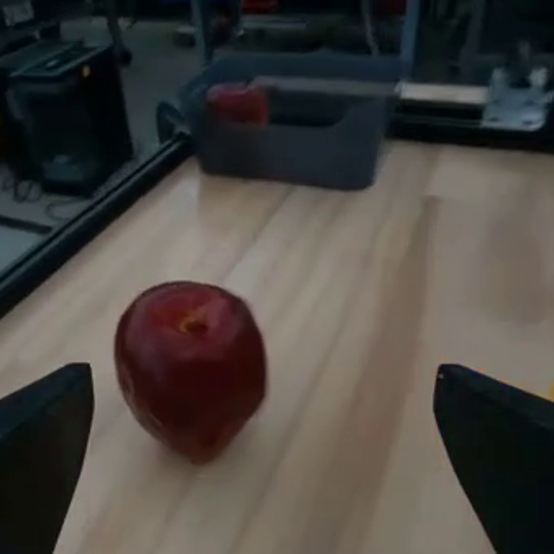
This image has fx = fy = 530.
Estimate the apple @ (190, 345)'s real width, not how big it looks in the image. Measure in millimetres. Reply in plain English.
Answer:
Close to 74 mm.
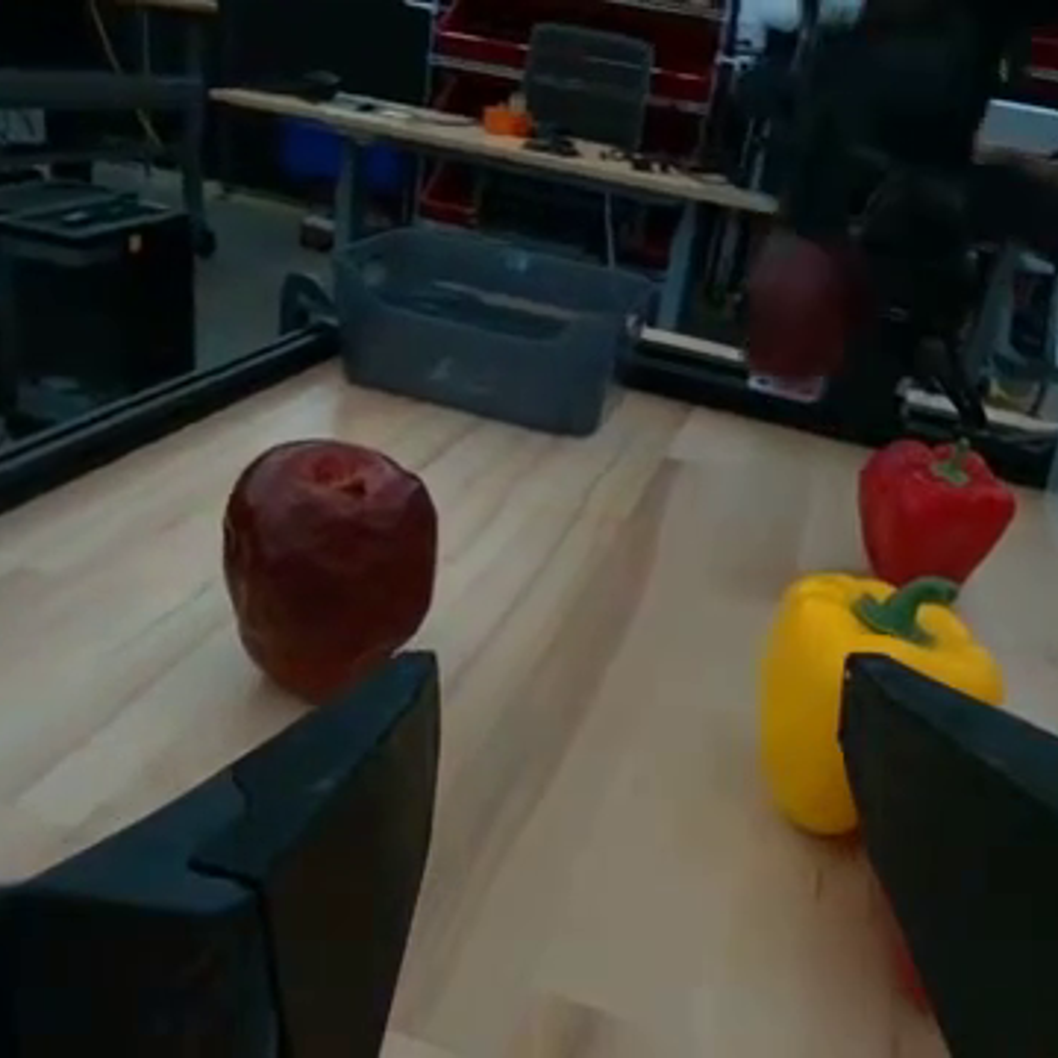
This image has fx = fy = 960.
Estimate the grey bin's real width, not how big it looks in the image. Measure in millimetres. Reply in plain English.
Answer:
Close to 185 mm.
